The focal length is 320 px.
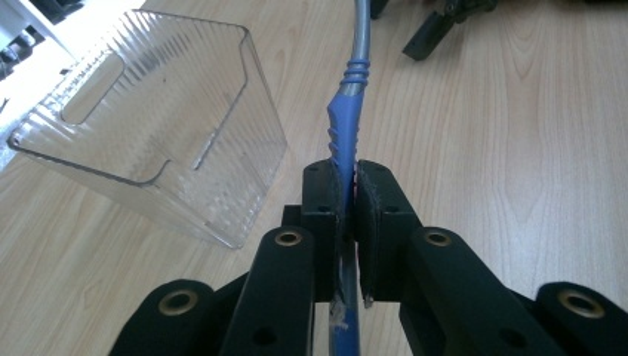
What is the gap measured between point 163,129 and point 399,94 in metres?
0.200

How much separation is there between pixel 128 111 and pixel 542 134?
296 mm

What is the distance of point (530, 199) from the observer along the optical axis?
0.211m

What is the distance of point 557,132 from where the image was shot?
23.0 cm

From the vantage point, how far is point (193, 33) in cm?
20.3

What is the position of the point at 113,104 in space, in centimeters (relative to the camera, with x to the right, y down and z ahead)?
(-13.2, -4.8, 20.9)

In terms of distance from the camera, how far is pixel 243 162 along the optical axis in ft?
0.684

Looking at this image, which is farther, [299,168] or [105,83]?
[299,168]

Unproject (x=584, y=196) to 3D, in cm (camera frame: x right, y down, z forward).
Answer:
(17.4, 1.2, 20.5)

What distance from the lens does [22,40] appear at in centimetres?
168.7

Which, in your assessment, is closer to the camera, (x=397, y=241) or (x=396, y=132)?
(x=397, y=241)

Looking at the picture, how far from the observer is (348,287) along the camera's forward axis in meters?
0.090

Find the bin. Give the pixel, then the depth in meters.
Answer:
[148,117], 0.241 meters

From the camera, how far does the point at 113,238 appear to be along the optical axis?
26.1cm

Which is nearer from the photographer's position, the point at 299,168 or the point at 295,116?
the point at 299,168

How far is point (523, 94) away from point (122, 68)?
0.295 meters

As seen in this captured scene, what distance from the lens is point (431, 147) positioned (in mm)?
244

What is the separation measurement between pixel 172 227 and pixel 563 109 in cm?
30.4
